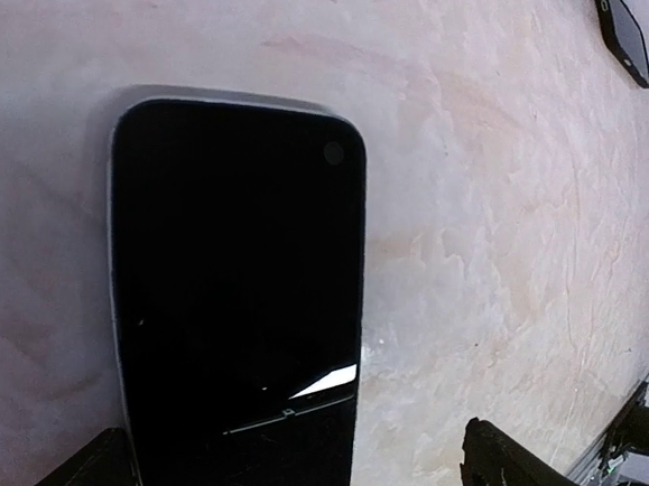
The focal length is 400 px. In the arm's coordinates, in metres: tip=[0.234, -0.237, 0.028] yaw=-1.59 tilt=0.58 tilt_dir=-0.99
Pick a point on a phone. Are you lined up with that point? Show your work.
Phone: pixel (237, 190)
Going straight down, the gripper lands at: (269, 423)
Error right in the picture ≈ -0.006 m
Error up in the picture ≈ 0.066 m
Picture right, in the arm's axes = (cos(yaw), sin(yaw)) = (cos(-1.59), sin(-1.59)) = (-0.019, -1.000)
Picture up, in the arm's axes = (-sin(yaw), cos(yaw)) = (1.000, -0.019)
Move = error right × picture right + error up × picture up = -0.006 × (-0.019, -1.000) + 0.066 × (1.000, -0.019) = (0.066, 0.005) m
Goal = tip + move = (0.234, -0.237) + (0.066, 0.005) = (0.300, -0.232) m
Length of the move = √(0.066² + 0.005²) = 0.066 m
Lined up (within 0.02 m)? 0.066 ≥ 0.02, so no
